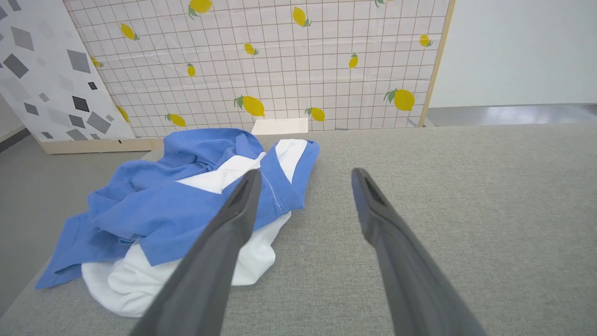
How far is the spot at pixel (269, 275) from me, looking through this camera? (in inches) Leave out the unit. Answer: 8.3
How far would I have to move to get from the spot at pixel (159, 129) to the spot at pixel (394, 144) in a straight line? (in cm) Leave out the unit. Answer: 101.7
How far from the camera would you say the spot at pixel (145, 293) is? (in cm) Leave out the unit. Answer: 18.3
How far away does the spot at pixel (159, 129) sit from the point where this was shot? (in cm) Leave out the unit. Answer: 101.0
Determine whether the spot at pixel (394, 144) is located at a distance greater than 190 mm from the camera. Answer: yes
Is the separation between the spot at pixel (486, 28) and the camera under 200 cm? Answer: yes
